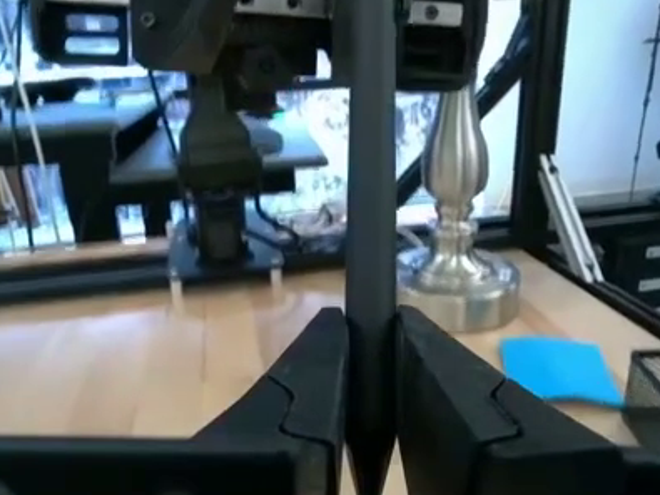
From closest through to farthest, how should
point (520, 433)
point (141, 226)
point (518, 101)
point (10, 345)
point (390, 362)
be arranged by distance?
point (520, 433)
point (390, 362)
point (10, 345)
point (518, 101)
point (141, 226)

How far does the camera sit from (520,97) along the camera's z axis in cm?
61.0

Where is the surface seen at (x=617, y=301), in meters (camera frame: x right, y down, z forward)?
(0.272, 0.052, 0.523)

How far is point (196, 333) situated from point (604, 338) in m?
0.355

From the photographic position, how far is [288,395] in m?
0.068

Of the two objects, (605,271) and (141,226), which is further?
(141,226)

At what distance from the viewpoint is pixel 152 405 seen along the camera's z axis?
0.395 m

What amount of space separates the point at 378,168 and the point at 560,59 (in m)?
0.570

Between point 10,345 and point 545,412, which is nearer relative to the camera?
point 545,412

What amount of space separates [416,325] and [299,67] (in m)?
0.176

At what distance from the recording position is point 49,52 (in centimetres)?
20.5

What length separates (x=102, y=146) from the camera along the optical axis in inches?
32.01

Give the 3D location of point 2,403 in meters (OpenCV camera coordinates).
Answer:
(-0.247, 0.118, 0.398)

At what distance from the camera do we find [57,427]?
0.372 meters

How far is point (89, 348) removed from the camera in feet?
1.549

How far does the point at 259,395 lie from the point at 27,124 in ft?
2.909

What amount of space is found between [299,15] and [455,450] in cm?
20.3

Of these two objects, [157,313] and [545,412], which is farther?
[157,313]

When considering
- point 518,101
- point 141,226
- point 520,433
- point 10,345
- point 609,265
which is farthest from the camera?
point 141,226

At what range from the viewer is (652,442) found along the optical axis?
33.7 cm

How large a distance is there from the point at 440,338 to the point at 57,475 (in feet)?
0.216

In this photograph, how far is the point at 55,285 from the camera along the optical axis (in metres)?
0.567

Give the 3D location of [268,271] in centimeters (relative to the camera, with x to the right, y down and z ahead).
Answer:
(-6.9, 2.6, 59.2)
